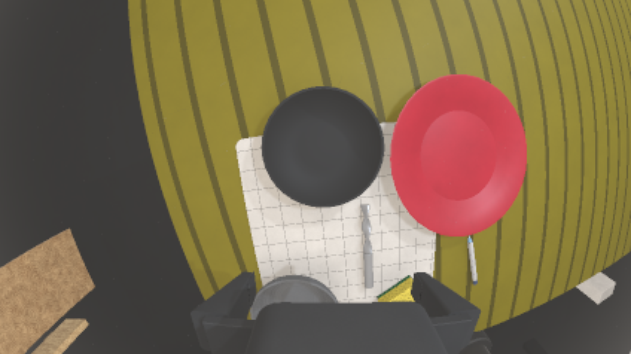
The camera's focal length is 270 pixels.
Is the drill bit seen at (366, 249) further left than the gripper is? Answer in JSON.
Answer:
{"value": false}
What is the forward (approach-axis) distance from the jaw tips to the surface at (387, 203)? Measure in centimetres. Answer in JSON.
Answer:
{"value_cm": 18.4}
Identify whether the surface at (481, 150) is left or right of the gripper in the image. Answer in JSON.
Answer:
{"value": "right"}
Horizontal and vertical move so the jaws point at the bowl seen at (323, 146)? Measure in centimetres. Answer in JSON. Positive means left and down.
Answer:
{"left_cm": 0.6, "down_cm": -7.5}
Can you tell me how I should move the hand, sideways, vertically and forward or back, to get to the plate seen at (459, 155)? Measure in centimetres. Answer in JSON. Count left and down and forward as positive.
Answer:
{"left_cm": -17.2, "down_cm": -7.2, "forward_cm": 18.1}
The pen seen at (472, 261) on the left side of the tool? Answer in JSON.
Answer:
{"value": false}
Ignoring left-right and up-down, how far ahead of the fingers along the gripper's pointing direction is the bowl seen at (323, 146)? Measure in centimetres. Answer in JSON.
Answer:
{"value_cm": 17.9}
